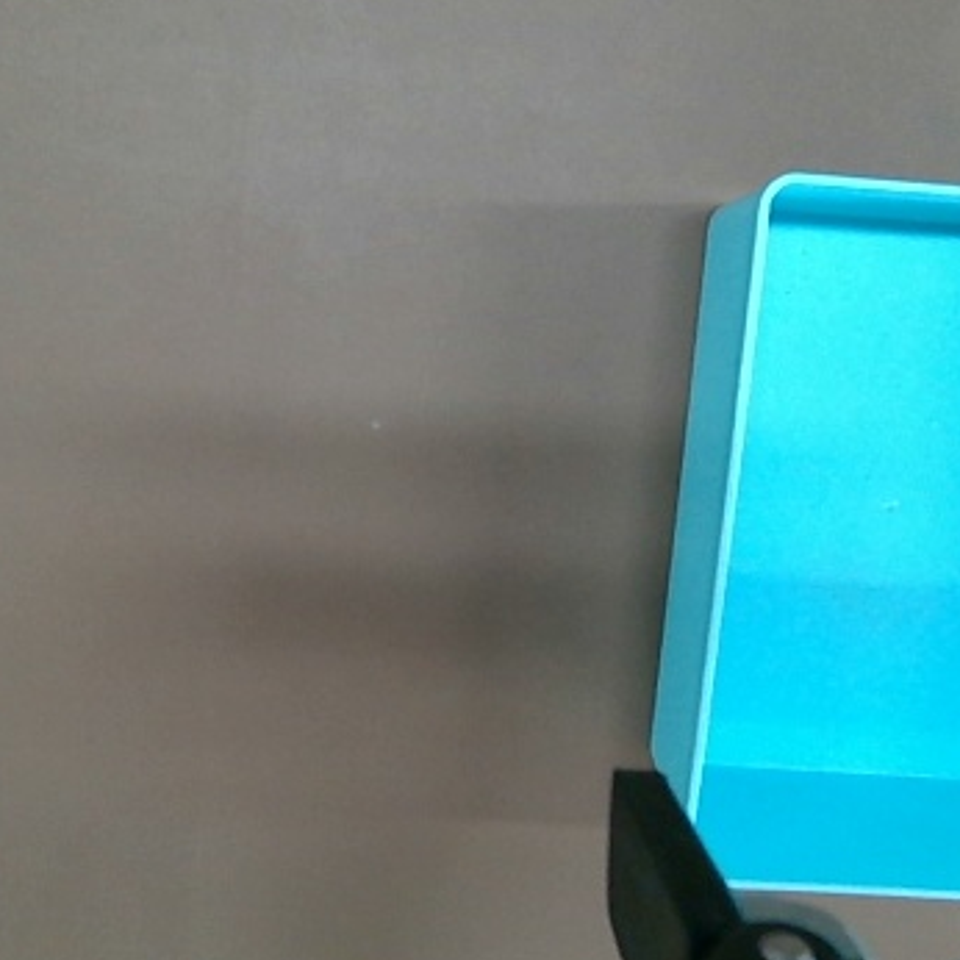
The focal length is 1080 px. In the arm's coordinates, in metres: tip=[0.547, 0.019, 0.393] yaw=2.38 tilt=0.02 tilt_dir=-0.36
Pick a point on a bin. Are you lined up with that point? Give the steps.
Bin: at (720, 567)
Where the gripper would land: (362, 427)
Offset right in the image ≈ 0.159 m
Offset up in the image ≈ -0.051 m
Image right, in the arm's axes = (cos(yaw), sin(yaw)) = (cos(2.38), sin(2.38)) = (-0.724, 0.690)
Image up, in the arm's axes = (-sin(yaw), cos(yaw)) = (-0.690, -0.724)
Move = offset right * image right + offset up * image up = 0.159 * (-0.724, 0.690) + (-0.051) * (-0.690, -0.724) = (-0.080, 0.147) m
Target = tip + move = (0.547, 0.019) + (-0.080, 0.147) = (0.467, 0.166) m
Distance to move = sqrt((-0.080)^2 + 0.147^2) = 0.167 m
Lined up (within 0.02 m)? 0.167 >= 0.02, so no
